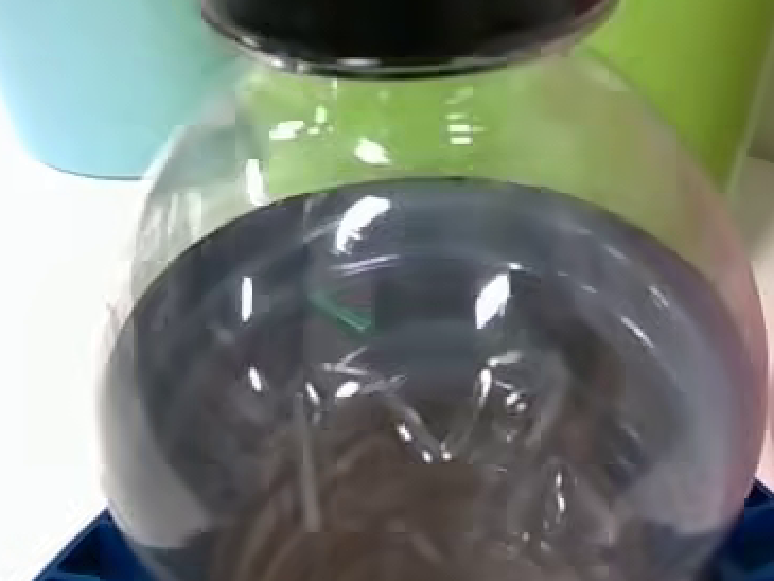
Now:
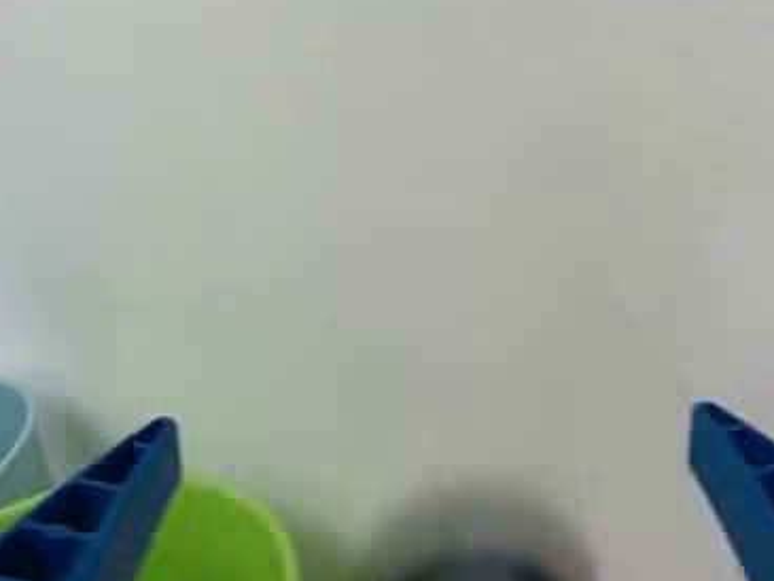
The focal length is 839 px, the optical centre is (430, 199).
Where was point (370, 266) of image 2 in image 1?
out of view
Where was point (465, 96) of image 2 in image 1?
out of view
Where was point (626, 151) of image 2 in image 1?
out of view
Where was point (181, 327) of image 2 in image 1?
out of view
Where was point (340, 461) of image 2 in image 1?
out of view
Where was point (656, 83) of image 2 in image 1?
out of view
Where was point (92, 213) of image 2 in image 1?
out of view
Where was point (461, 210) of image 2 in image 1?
out of view
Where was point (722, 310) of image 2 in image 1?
out of view
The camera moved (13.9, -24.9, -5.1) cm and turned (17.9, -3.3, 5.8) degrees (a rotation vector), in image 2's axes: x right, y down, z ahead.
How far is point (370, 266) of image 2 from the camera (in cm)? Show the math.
Same point in image 1: out of view, so can't triangulate
Depth by eye ≈ 26.8 cm
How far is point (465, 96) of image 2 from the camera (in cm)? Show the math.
Same point in image 1: out of view, so can't triangulate
Depth by eye ≈ 22.5 cm
